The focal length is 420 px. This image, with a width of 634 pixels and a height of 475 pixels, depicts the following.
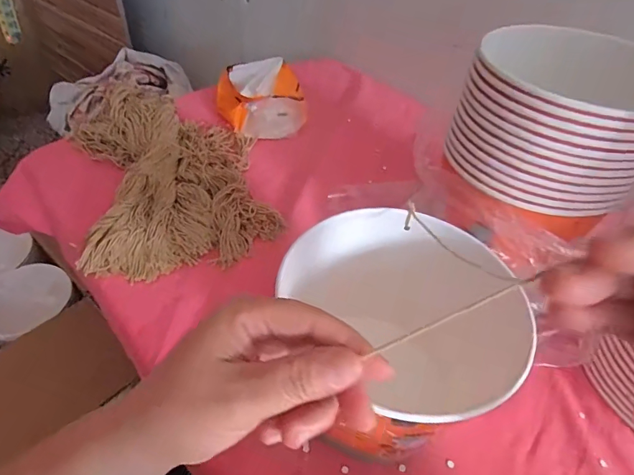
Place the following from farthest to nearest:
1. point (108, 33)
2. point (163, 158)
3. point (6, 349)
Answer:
point (108, 33)
point (6, 349)
point (163, 158)

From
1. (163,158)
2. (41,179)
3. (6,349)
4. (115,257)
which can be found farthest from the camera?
(6,349)

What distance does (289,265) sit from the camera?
29.6 centimetres

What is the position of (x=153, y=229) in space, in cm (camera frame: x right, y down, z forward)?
(-18.3, -0.9, 45.0)

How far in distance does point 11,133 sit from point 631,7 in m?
2.701

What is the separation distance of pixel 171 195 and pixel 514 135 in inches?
13.77

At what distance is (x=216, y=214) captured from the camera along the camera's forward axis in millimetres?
468

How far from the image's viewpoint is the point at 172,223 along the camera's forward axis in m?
0.453

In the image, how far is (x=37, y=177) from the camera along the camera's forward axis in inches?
22.34

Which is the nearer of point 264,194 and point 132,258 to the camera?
point 132,258

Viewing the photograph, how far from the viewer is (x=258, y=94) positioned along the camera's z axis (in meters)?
0.616

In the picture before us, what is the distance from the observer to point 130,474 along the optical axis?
19.4 cm

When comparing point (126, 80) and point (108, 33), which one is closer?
point (126, 80)

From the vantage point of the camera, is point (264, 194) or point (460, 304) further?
point (264, 194)

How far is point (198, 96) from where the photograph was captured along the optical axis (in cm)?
69.3

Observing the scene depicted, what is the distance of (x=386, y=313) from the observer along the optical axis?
362 millimetres

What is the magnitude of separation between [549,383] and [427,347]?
123 mm

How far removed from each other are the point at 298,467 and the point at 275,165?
0.387m

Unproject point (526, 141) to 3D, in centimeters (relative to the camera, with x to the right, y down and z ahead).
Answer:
(16.4, -7.6, 34.2)

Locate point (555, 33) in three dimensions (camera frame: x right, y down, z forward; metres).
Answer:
(0.197, -0.170, 0.363)

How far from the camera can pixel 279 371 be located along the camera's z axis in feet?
0.568

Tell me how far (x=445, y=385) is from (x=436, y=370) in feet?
0.046

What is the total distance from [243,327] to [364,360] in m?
0.056
